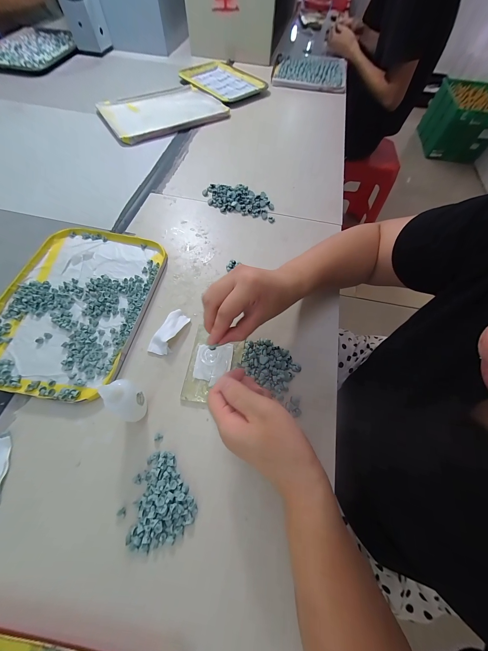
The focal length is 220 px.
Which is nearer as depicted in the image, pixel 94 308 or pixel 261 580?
pixel 261 580

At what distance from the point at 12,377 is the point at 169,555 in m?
0.282

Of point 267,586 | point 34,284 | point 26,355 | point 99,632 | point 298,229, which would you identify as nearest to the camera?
point 99,632

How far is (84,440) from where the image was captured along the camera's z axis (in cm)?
26.1

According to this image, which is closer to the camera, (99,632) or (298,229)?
(99,632)

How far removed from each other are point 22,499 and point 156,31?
1.424 metres

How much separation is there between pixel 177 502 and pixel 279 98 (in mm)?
1053

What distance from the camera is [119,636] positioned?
194 millimetres

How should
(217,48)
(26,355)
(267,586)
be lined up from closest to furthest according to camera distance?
(267,586) → (26,355) → (217,48)

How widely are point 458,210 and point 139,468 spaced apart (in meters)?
0.457

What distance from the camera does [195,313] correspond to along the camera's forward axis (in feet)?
1.115

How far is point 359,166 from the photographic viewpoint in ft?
3.664

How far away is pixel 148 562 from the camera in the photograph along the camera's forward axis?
0.215 meters

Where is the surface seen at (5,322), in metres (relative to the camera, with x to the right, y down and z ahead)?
(-0.338, -0.004, 0.317)

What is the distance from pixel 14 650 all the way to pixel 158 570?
0.117 meters

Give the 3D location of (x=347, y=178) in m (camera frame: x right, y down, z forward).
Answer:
(0.533, -0.758, 1.152)

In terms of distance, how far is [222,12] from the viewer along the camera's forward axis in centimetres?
74.7

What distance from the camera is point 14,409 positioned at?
0.272 metres

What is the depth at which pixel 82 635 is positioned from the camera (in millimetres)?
190

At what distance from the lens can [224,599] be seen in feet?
0.714

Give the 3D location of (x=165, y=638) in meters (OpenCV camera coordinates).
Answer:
(-0.070, 0.276, 0.197)

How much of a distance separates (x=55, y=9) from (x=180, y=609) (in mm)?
1885

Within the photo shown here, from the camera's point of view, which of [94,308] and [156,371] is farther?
[94,308]
